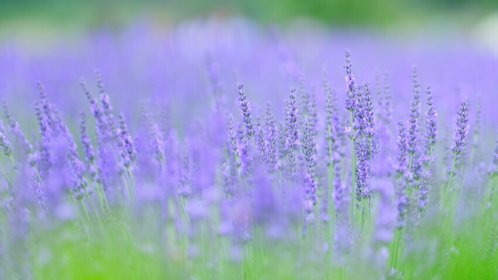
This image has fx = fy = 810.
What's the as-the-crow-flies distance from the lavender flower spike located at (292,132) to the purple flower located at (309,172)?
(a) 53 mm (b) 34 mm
(b)
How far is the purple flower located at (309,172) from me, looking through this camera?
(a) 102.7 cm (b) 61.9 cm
(b)
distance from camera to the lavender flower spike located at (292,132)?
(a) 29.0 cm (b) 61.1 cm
(b)
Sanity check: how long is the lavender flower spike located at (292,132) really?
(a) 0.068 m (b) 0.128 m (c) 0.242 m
(a)
